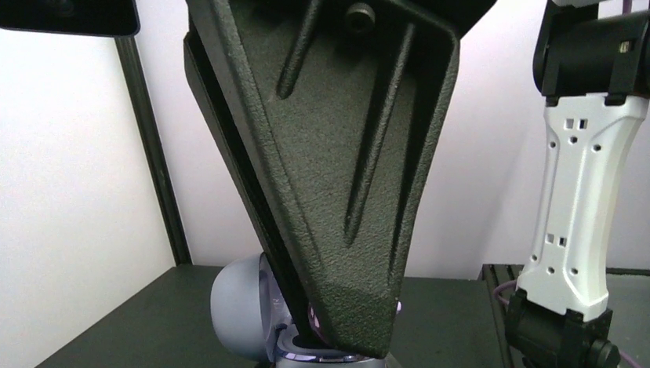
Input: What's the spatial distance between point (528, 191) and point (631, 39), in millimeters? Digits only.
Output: 396
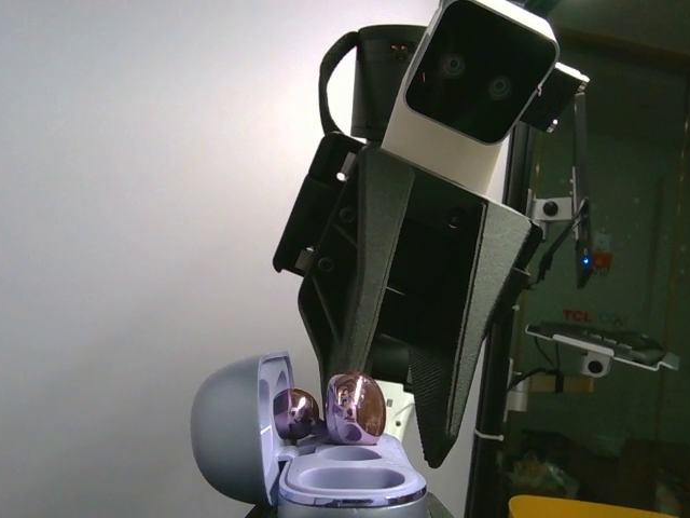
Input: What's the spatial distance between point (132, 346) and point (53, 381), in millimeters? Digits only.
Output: 116
